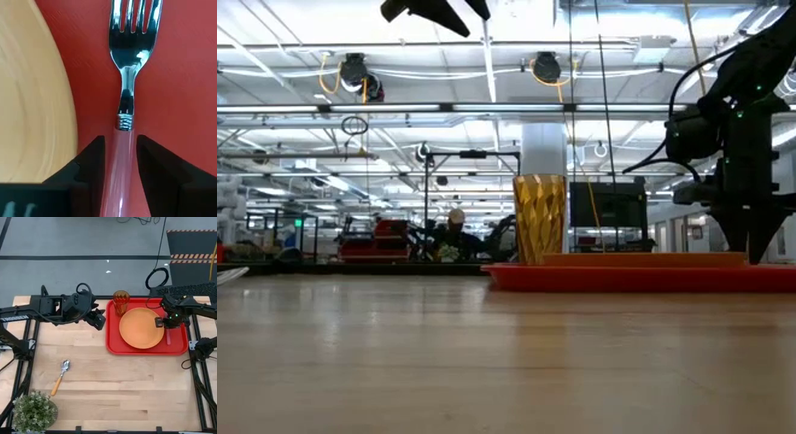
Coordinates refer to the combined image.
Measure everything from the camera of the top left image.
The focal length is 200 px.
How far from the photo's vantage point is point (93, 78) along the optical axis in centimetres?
10.9

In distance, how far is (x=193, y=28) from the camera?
0.318 feet

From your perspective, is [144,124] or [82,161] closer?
[82,161]

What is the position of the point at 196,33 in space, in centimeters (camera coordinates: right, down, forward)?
(4.3, -3.7, 9.8)

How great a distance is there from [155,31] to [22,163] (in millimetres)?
115

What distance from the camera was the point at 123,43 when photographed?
3.91 inches

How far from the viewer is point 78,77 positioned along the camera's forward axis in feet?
0.36

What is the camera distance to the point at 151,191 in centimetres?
8.2

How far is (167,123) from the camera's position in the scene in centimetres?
11.1

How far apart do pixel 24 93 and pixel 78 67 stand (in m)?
0.04

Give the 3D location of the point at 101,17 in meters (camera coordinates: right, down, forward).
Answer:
(-0.004, -0.047, 0.099)

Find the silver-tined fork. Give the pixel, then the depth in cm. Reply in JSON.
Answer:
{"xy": [127, 42], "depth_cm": 9.9}

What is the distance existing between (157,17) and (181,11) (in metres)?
0.01

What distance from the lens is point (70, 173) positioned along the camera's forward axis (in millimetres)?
62

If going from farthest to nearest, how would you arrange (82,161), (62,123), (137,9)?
(62,123) > (137,9) > (82,161)

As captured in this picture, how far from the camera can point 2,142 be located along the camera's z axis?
0.13m

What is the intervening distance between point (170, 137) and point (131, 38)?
0.06 meters

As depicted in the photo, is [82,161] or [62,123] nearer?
[82,161]
